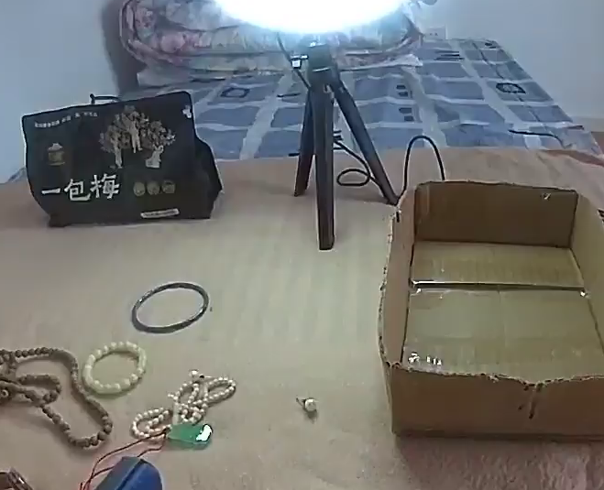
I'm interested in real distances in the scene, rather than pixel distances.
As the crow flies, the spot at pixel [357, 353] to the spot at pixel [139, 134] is 37 cm.
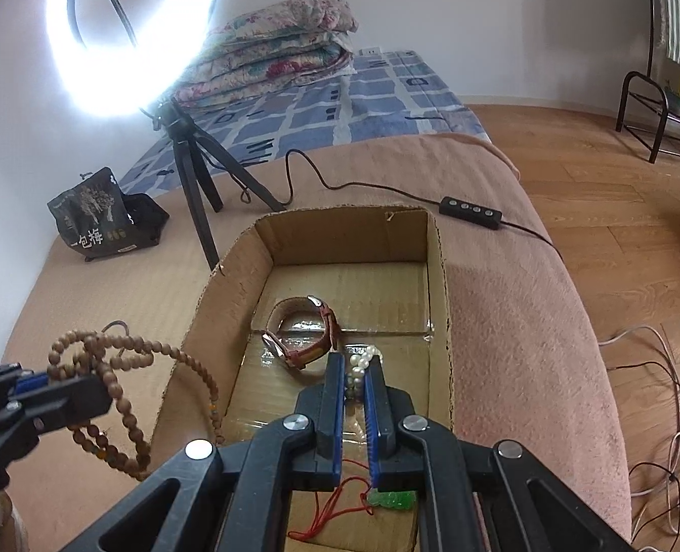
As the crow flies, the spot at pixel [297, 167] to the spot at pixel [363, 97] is 37 cm.
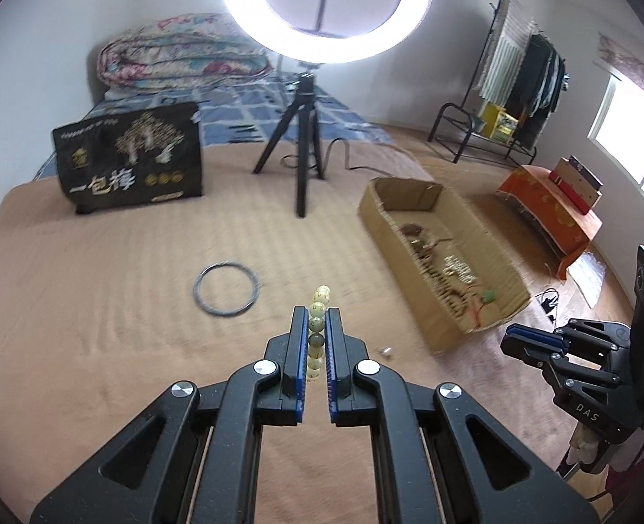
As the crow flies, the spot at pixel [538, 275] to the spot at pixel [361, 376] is 144 cm.
